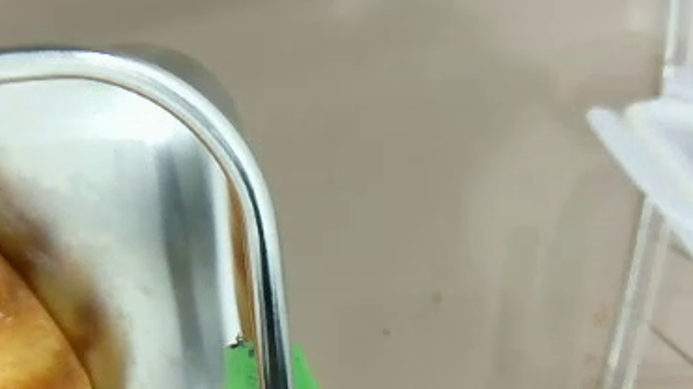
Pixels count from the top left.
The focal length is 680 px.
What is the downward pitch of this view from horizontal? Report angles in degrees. 74
